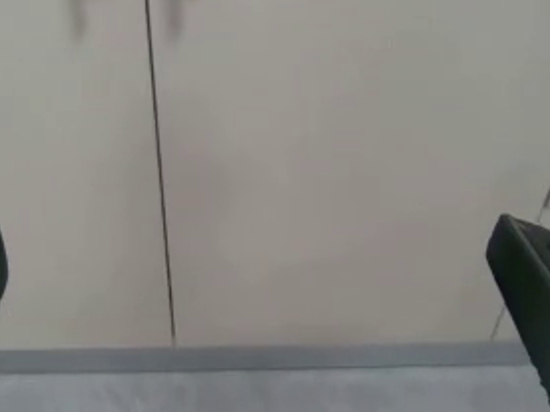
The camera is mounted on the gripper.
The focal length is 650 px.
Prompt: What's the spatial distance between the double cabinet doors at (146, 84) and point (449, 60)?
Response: 259 millimetres

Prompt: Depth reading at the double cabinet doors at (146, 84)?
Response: 566 millimetres

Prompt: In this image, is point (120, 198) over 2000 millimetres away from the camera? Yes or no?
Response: No

